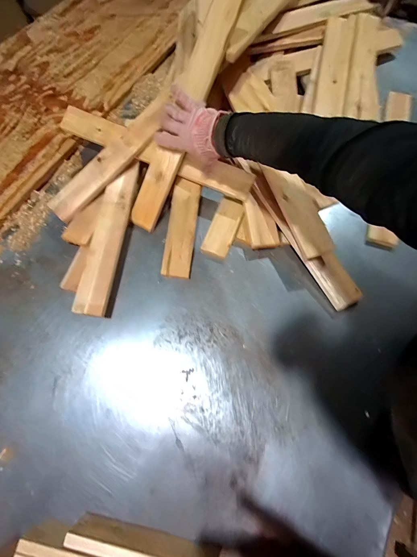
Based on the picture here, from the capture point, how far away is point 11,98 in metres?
0.716

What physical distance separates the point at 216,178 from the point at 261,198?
110mm

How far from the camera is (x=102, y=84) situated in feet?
2.391

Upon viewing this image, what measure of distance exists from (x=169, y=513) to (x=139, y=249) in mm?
477

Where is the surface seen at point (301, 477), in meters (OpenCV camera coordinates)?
(0.153, 0.327, 0.413)

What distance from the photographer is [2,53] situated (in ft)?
2.638

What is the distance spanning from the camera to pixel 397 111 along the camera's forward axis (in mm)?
700

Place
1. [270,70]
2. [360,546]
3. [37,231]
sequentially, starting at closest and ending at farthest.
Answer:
[360,546] → [37,231] → [270,70]

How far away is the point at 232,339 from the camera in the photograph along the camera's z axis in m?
0.496

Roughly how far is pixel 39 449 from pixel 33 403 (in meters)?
0.077

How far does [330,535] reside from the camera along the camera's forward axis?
0.385 meters

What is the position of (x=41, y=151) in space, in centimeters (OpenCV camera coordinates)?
(-42.9, -32.6, 64.5)

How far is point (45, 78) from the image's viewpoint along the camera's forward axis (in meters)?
0.743

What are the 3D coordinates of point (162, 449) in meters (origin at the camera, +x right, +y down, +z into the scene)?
(-0.080, 0.295, 0.434)

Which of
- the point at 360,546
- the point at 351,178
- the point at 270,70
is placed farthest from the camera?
the point at 270,70

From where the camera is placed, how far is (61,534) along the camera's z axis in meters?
0.366

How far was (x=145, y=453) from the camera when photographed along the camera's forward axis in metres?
0.433

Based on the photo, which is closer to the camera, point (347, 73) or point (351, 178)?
point (351, 178)

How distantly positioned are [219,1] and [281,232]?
0.453 m

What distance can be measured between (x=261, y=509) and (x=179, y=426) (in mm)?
179

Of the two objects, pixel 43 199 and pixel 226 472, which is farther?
pixel 43 199

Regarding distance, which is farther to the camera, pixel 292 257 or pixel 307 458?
pixel 292 257

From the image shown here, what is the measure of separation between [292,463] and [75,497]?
0.362m
